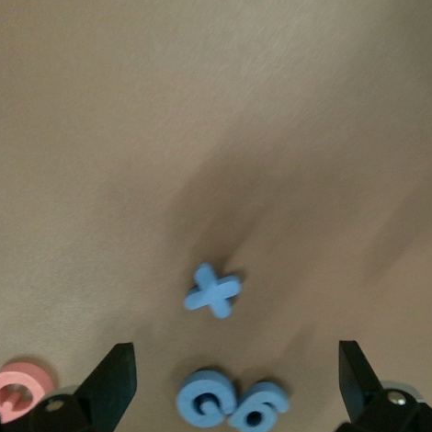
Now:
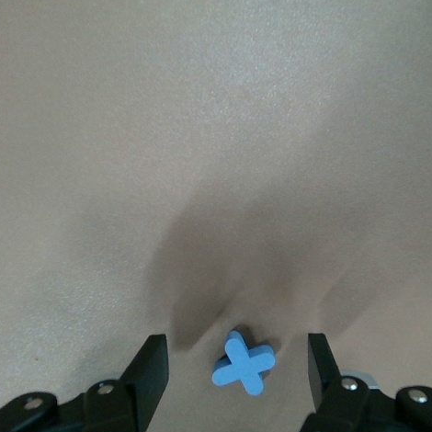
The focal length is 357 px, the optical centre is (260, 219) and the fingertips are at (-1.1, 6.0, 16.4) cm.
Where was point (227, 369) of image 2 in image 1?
[197, 295]
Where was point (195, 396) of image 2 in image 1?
[171, 320]
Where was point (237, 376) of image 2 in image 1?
[206, 301]
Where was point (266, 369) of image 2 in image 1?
[231, 295]
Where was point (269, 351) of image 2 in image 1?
[235, 280]
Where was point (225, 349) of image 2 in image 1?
[195, 278]
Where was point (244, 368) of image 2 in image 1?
[213, 294]
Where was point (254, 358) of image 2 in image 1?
[221, 286]
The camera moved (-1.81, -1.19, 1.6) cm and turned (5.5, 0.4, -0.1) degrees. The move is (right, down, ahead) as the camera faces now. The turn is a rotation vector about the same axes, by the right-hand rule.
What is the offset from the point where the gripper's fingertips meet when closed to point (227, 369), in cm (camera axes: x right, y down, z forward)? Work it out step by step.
Same point in image 1: (197, 295)
Lens distortion: small
Corrected for the turn = (197, 295) rotated by (-5.5, -0.4, 0.1) degrees = (193, 332)
Disparity in y = 332 − 369 = -37 px
Pixels from centre = 332 − 219 = 113 px
Depth = (focal length × move down − pixels from centre × move ahead) ÷ disparity = (357 × (-1.19) − 113 × 1.6) ÷ (-37) = (-424.83 − 180.8) ÷ (-37) = -605.63 ÷ (-37) = 16.4 cm
Right of the camera = (x − centre x) × depth ÷ focal length = (227 − 260) × 16.4 ÷ 357 = -1.5 cm
Down from the camera = (y − centre y) × depth ÷ focal length = (369 − 219) × 16.4 ÷ 357 = 6.9 cm
Offset = (right, down, depth) − fingertips = (-1.5, 6.9, 16.4) − (-1.1, 6.0, 16.4) = (-0.4, 0.9, 0.0) cm
Between the fingers? yes
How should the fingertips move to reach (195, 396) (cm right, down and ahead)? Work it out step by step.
Same point in image 1: (171, 320)
Lens distortion: small
Corrected for the turn = (171, 320) rotated by (-5.5, -0.4, 0.1) degrees = (165, 358)
Disparity in y = 358 − 396 = -38 px
Pixels from centre = 358 − 219 = 139 px
Depth = (focal length × move down − pixels from centre × move ahead) ÷ disparity = (357 × (-1.19) − 139 × 1.6) ÷ (-38) = (-424.83 − 222.4) ÷ (-38) = -647.23 ÷ (-38) = 17.0 cm
Right of the camera = (x − centre x) × depth ÷ focal length = (195 − 260) × 17.0 ÷ 357 = -3.1 cm
Down from the camera = (y − centre y) × depth ÷ focal length = (396 − 219) × 17.0 ÷ 357 = 8.4 cm
Offset = (right, down, depth) − fingertips = (-3.1, 8.4, 17.0) − (-1.1, 6.0, 16.4) = (-2.0, 2.4, 0.6) cm
Between the fingers? no
